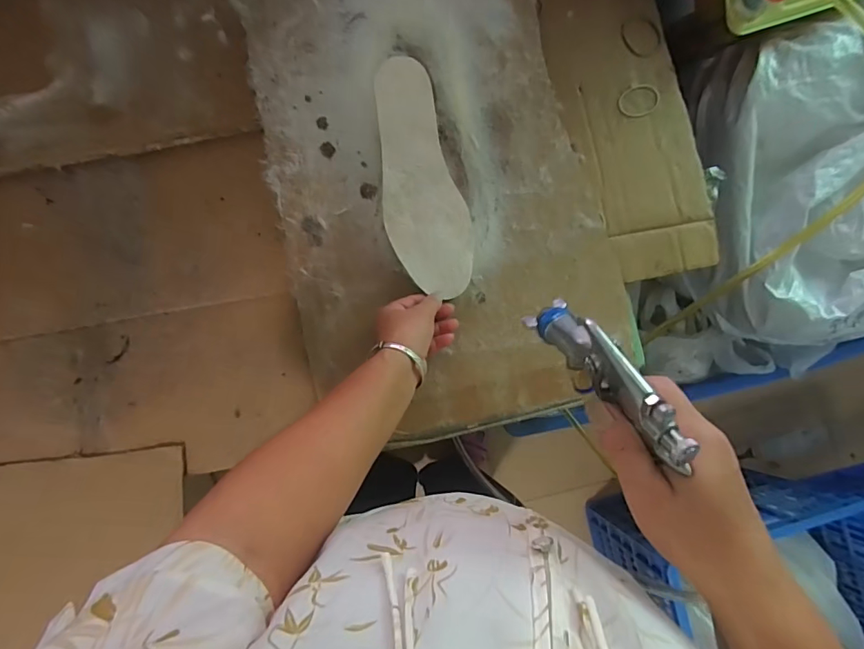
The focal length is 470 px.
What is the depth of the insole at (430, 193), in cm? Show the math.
Edge pixels: (382, 61), (453, 299)
True size ≈ 28.5 cm
Size in pixels = √((453 − 382)² + (299 − 61)²) = 248 px
Distance from the camera = focal length × true size ÷ size in pixels = 470 × 28.5 ÷ 248 = 54.0 cm
